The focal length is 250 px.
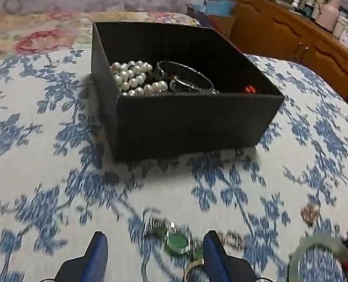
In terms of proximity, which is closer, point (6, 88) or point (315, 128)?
point (6, 88)

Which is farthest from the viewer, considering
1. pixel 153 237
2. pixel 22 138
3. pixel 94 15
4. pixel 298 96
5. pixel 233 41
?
pixel 233 41

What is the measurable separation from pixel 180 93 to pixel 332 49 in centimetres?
141.6

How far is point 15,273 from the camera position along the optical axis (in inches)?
4.01

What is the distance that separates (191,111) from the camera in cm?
15.8

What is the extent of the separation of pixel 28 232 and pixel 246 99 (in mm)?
162

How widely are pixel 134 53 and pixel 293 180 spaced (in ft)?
0.63

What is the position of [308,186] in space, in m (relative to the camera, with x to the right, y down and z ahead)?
(0.122, 0.037, 0.203)

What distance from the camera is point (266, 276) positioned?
135 millimetres

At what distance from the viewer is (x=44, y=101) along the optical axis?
203 millimetres

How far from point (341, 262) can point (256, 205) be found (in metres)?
0.09

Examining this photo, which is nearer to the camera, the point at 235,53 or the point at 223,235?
the point at 223,235

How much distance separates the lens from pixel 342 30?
48.10 inches

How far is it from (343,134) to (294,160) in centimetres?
14.3

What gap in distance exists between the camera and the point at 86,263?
86 mm

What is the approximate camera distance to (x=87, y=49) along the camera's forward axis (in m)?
0.28

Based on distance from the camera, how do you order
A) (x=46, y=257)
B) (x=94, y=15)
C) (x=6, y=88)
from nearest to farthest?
(x=46, y=257) → (x=6, y=88) → (x=94, y=15)

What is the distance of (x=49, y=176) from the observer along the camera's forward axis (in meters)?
0.15

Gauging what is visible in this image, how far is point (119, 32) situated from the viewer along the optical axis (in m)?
0.22

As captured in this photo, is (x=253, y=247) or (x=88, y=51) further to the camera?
(x=88, y=51)

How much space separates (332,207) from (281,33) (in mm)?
1554

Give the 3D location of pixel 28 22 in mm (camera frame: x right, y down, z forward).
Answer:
(-685, -609, 988)

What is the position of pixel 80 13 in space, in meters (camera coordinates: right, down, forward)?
(-0.466, -0.677, 1.132)
